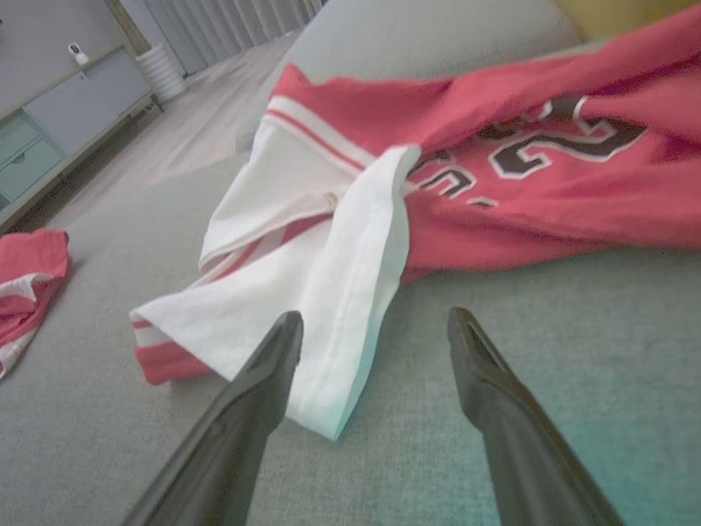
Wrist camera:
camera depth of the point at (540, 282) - 14.5 centimetres
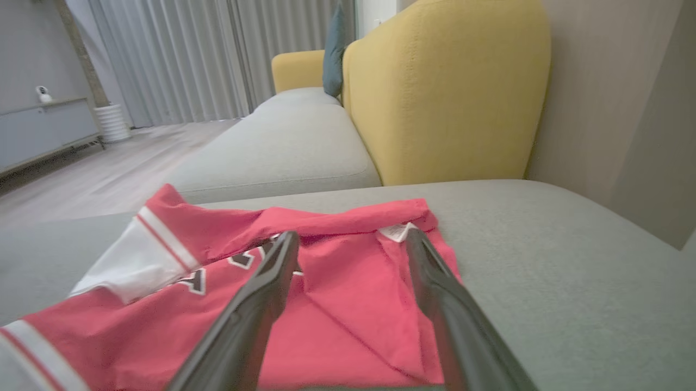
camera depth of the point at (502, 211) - 35.2 centimetres
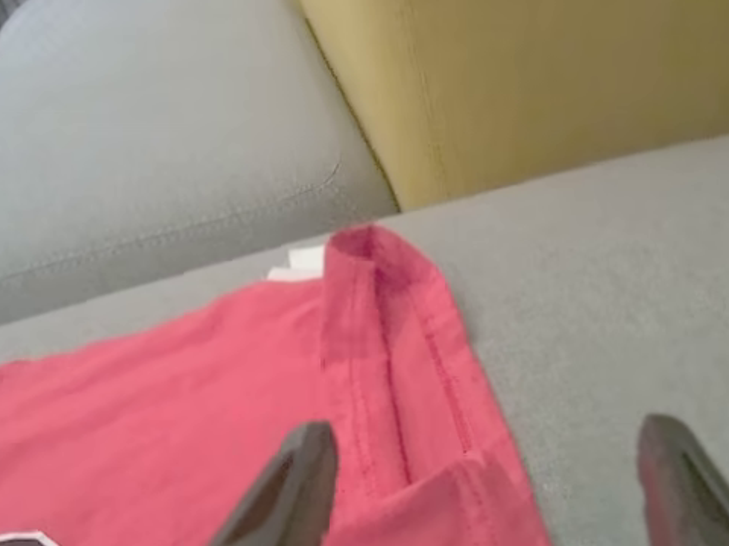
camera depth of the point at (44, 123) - 78.6 centimetres
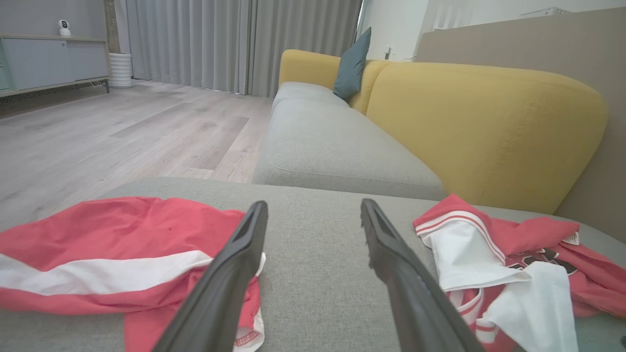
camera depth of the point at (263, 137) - 187.6 centimetres
